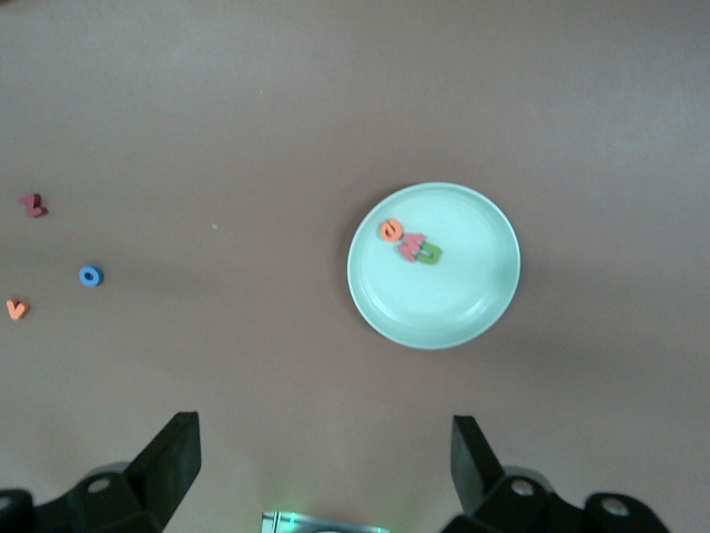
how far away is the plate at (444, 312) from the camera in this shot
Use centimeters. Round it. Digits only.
53
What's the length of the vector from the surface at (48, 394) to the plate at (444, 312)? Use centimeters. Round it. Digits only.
55
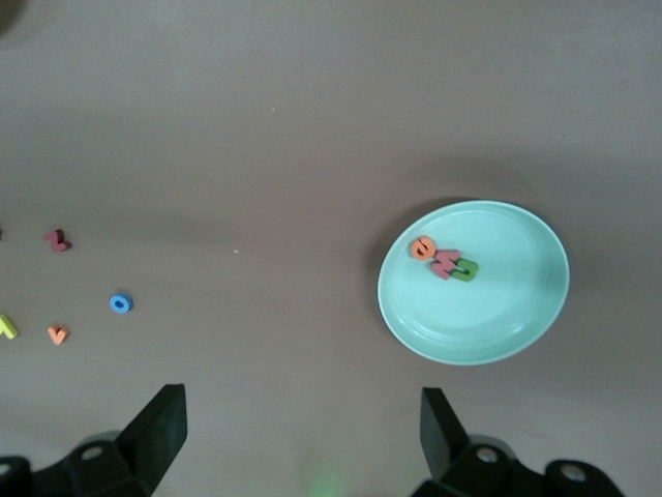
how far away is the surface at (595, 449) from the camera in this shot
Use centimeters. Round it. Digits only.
53
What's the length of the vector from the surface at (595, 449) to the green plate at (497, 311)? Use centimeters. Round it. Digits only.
27
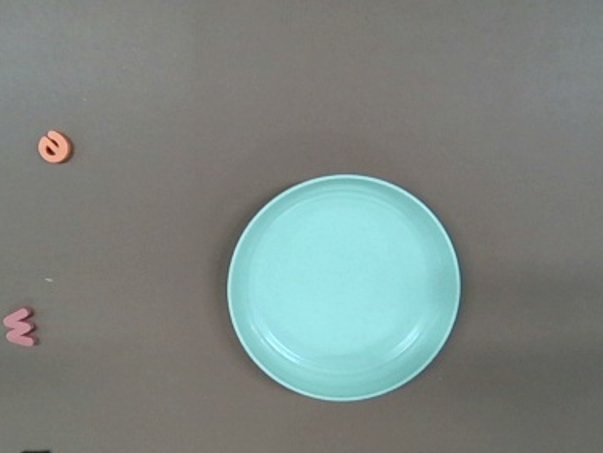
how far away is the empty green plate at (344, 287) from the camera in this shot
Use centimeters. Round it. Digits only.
55
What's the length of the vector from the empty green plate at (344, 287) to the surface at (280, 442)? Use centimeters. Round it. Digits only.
16
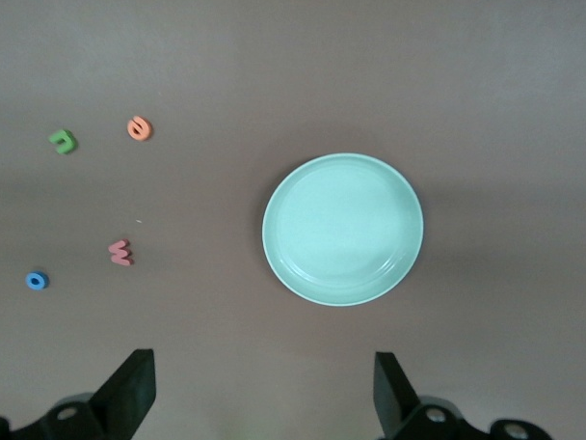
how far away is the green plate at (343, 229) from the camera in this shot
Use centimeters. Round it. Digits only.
48
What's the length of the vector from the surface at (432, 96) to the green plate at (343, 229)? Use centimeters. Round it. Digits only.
19
